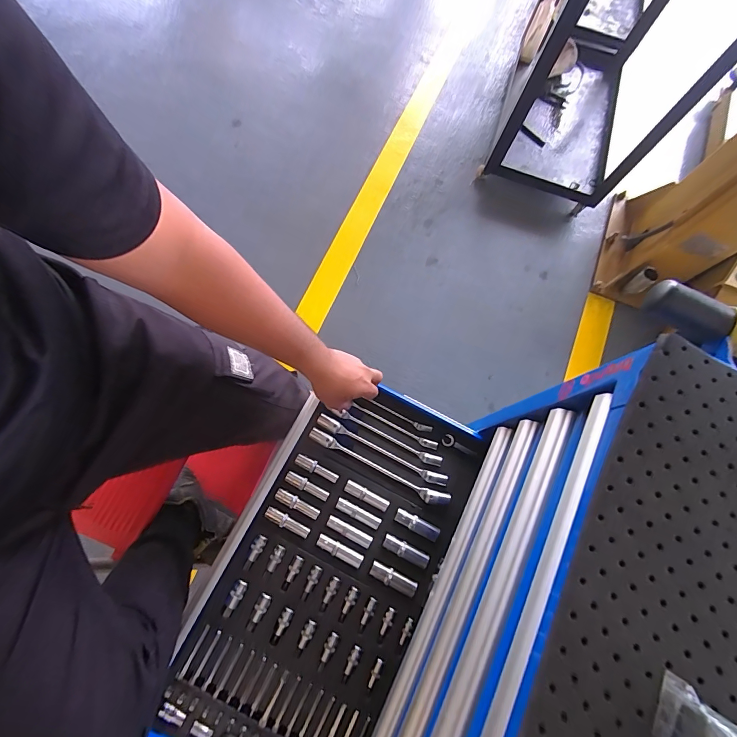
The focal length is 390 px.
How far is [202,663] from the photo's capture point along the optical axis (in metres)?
0.56

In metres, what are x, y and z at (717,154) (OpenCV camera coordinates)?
(1.091, -0.669, 1.206)

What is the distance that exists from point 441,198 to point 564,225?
50.8 cm

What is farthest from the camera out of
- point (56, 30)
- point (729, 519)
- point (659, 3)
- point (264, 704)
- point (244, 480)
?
point (659, 3)

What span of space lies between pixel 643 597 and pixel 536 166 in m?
1.64

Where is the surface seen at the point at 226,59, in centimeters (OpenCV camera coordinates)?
(-61.4, -134.0, 167.5)

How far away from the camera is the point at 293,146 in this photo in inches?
62.41

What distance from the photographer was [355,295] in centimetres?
141.4

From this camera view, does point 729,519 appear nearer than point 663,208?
Yes

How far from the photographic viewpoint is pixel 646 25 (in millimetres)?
1651

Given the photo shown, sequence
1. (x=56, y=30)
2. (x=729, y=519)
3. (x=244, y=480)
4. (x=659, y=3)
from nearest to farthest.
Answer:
1. (x=729, y=519)
2. (x=244, y=480)
3. (x=56, y=30)
4. (x=659, y=3)

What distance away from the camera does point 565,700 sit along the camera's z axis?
0.797 feet

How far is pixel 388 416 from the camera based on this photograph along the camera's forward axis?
2.243 ft

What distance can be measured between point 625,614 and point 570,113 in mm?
2028

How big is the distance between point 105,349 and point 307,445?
13.26 inches

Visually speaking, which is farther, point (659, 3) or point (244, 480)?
point (659, 3)

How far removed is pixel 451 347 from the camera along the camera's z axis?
1378 mm

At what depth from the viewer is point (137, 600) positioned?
1.704ft

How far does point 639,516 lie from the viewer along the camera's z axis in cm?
27.8

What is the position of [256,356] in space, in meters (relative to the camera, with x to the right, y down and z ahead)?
(-0.183, -0.019, 0.630)

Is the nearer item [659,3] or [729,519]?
[729,519]

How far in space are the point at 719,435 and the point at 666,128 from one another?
4.353 ft

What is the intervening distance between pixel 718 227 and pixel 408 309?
97.2cm
